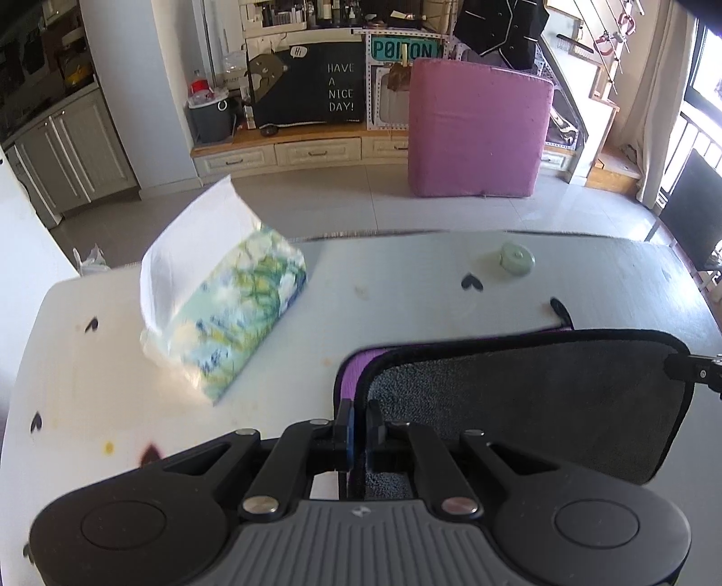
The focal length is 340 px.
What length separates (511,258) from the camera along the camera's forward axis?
0.40 metres

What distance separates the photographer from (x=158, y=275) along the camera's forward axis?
9.80 inches

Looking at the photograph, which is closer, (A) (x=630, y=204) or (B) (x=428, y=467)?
(B) (x=428, y=467)

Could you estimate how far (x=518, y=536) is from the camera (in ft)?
0.16

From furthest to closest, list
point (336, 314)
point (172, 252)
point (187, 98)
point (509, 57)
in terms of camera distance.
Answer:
point (187, 98), point (509, 57), point (336, 314), point (172, 252)

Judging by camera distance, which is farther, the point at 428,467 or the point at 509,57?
the point at 509,57

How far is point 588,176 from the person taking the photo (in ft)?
5.88

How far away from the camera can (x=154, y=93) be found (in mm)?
1204

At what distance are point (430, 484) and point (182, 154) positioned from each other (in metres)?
2.11

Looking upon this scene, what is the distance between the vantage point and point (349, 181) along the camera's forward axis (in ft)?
5.64

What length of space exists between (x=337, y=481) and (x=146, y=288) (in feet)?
0.75

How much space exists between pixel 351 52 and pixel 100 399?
5.758ft

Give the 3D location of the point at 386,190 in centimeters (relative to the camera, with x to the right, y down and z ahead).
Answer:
(14.4, -73.2, 167.8)

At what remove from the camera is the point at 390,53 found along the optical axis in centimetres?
122.2

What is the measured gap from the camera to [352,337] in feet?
1.15

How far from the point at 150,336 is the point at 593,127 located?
244.5 centimetres

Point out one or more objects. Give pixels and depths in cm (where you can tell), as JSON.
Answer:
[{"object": "towel", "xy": [532, 406]}, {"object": "pink cushion", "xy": [478, 135], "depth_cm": 138.6}, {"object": "floral tissue pack", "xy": [226, 316], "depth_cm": 28.4}, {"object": "small pale green round lid", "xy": [517, 260], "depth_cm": 39.6}]

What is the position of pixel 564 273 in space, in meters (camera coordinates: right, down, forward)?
(0.286, -0.077, 0.403)
